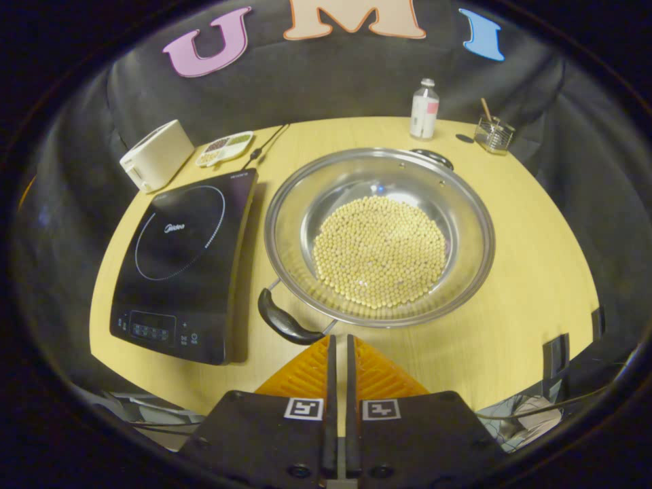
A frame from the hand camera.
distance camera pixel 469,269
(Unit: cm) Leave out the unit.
20.4

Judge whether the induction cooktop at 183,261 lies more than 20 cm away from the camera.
Yes

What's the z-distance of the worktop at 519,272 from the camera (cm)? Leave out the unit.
23.8

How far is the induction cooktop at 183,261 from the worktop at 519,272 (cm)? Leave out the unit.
50.8

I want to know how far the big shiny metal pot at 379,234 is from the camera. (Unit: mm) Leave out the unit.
296

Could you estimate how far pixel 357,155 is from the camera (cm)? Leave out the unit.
29.8

